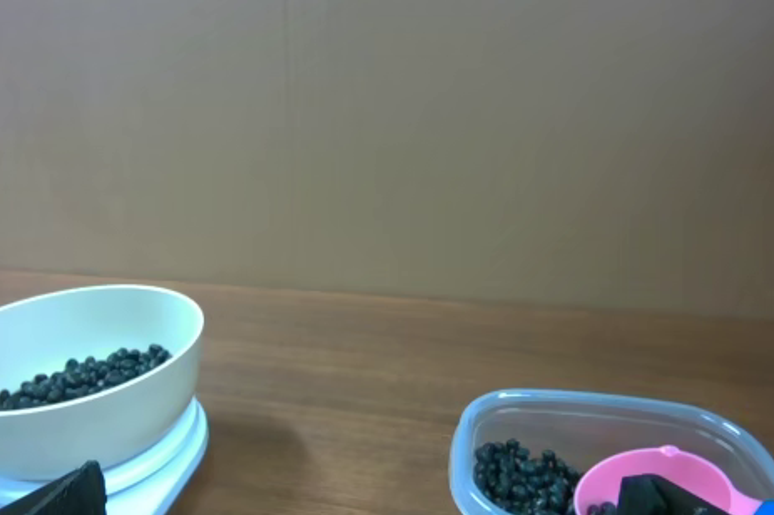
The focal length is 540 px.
**Question:** Which direction, left or right, aligns the end effector with the tub near x=507, y=418?
1. left 2. right
**Answer:** 2.

**Question:** Gripper needs to go left or right to reach the bowl near x=59, y=410?
1. left 2. right
**Answer:** 1.

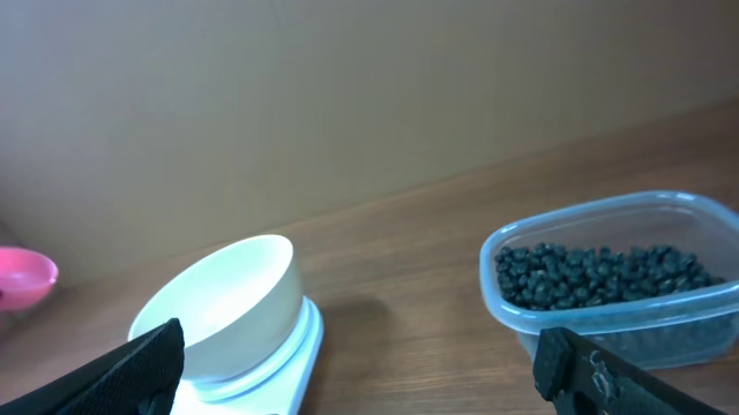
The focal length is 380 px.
**Question:** Which direction, left or right, aligns the end effector with the white scale near x=298, y=352?
1. right 2. left
**Answer:** 2.

**Question:** Gripper needs to go left or right to reach the white bowl near x=221, y=300?
1. right 2. left
**Answer:** 2.

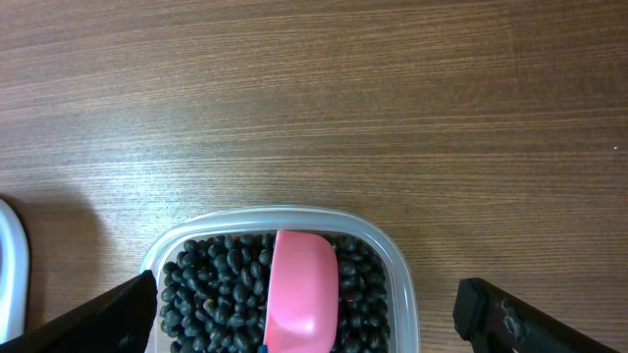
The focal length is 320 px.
**Question:** Which direction, left or right, aligns the end effector with the beans near x=211, y=284?
1. right 2. left
**Answer:** 2.

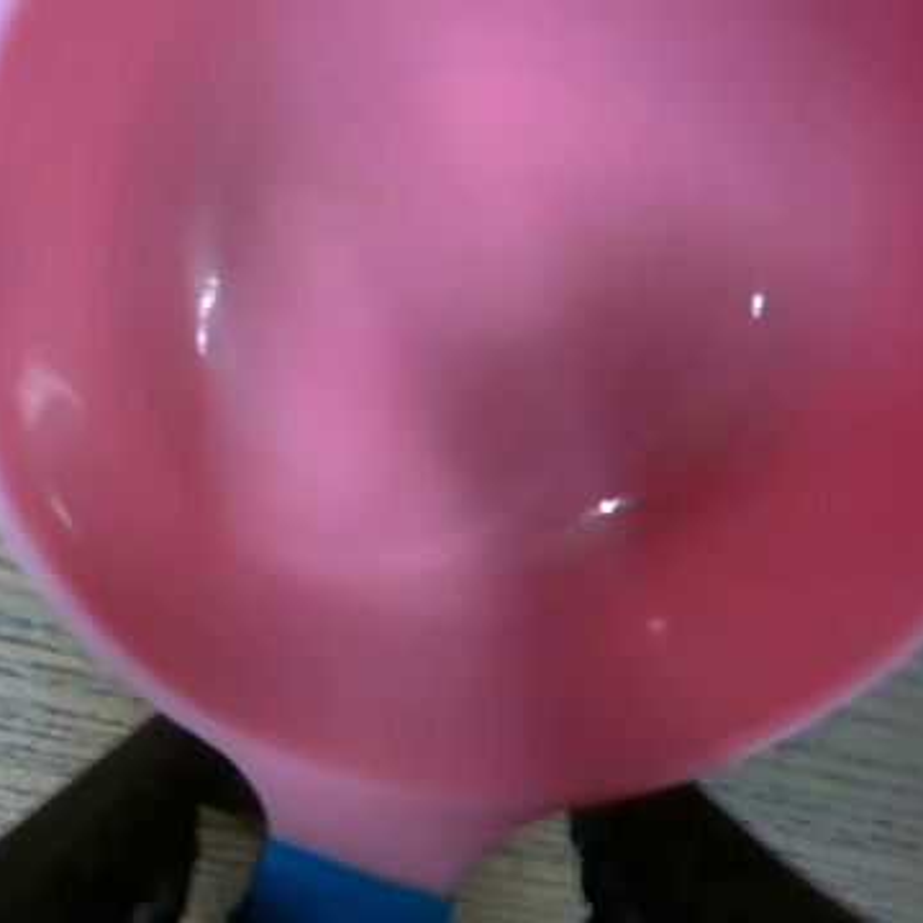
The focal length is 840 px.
**Question:** Which direction, left or right, aligns the end effector with the pink scoop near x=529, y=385?
1. left 2. right
**Answer:** 2.

